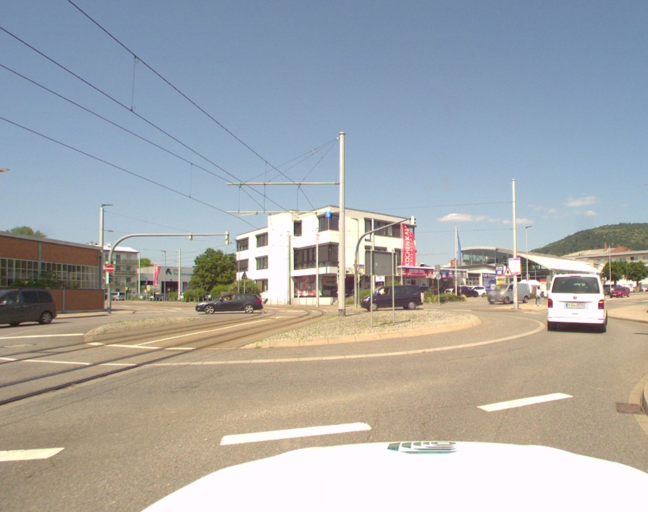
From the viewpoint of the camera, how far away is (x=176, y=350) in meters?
12.2

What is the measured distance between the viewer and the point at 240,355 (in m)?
10.0

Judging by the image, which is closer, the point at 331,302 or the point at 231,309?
the point at 231,309

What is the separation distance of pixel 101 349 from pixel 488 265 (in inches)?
2475

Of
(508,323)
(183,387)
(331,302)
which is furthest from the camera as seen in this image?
(331,302)

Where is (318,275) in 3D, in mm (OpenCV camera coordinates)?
(-207, 2114, 46194)

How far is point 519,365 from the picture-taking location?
24.2 ft

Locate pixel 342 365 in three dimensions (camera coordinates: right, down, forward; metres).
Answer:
(0.41, 2.15, 8.35)

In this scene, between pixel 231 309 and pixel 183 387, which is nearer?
pixel 183 387

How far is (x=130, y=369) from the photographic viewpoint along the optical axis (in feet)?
30.7

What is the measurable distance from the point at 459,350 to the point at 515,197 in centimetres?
2341

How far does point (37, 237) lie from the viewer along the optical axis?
122ft

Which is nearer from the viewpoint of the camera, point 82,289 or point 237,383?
point 237,383

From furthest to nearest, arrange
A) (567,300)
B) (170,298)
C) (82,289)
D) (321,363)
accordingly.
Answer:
1. (170,298)
2. (82,289)
3. (567,300)
4. (321,363)

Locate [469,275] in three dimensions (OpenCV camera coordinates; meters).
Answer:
(24.88, 3.06, 67.98)

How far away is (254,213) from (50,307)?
1090cm

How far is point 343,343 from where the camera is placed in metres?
11.4

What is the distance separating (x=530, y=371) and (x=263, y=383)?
14.9ft

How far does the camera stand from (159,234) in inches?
1490

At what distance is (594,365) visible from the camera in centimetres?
697

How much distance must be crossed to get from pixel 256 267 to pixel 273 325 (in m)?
49.7

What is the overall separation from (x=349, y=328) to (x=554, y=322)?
7132mm

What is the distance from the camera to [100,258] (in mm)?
44444
